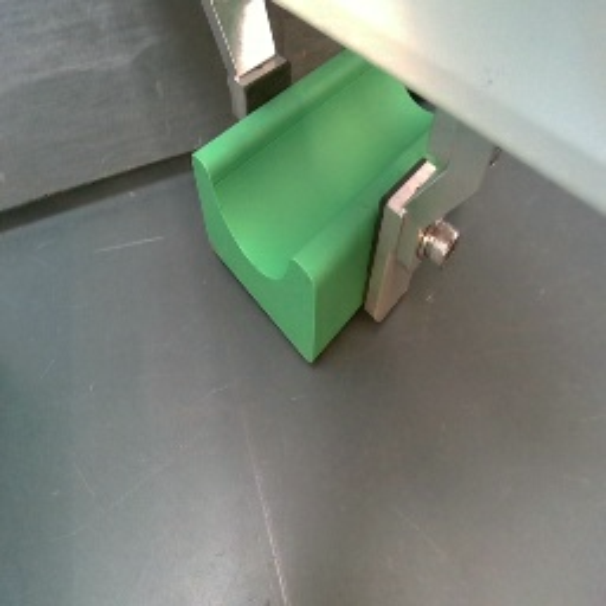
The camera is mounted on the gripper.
**Question:** Checking: how far is the spot at (472, 136) from my camera right now?
**Answer:** About 9.8 cm

**Question:** Give me the depth of the spot at (377, 88).
**Answer:** About 16.5 cm

**Question:** Of the two, the spot at (178, 460) and the spot at (112, 230), which is closest to the camera?
**Answer:** The spot at (178, 460)

**Question:** Distance between the spot at (543, 86) and the spot at (472, 136) please
**Answer:** About 4.2 cm

**Question:** Which is closer to where the photo was taken from, the spot at (479, 282) or the spot at (543, 86)?
**Answer:** The spot at (543, 86)

**Question:** camera to the spot at (176, 143) distance pls
**Answer:** About 17.0 cm

**Question:** How far are the spot at (176, 143) and the spot at (178, 460) from each other?
**Answer:** About 10.9 cm

